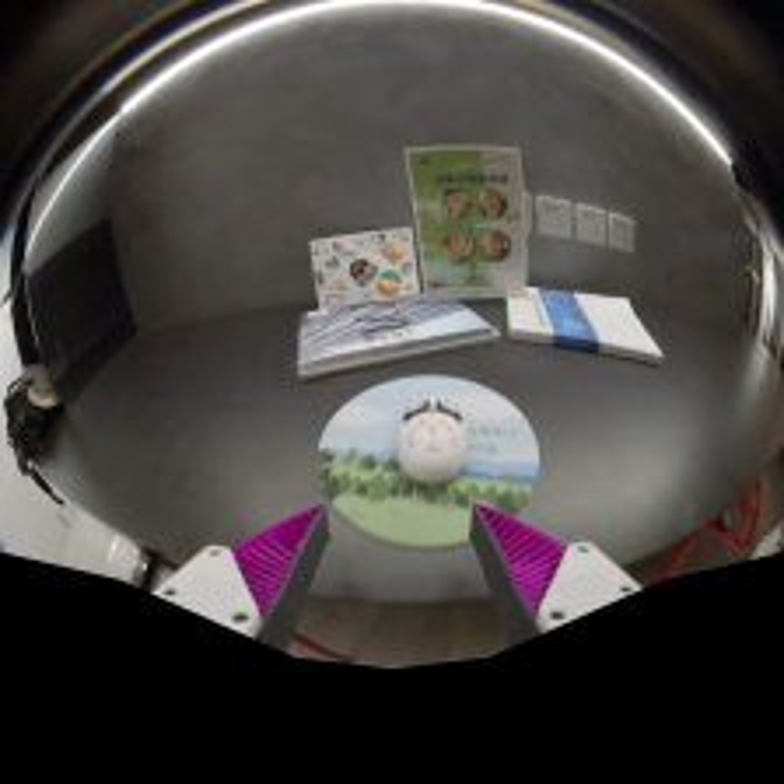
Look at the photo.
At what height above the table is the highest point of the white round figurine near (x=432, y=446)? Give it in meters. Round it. 0.04
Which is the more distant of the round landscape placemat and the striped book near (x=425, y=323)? striped book
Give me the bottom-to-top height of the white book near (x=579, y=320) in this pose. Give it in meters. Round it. 0.03
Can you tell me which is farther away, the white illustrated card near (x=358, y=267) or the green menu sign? white illustrated card
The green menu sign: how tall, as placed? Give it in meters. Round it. 0.31
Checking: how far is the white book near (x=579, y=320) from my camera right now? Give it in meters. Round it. 0.46
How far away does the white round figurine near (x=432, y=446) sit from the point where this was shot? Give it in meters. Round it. 0.25
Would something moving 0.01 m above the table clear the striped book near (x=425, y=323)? no
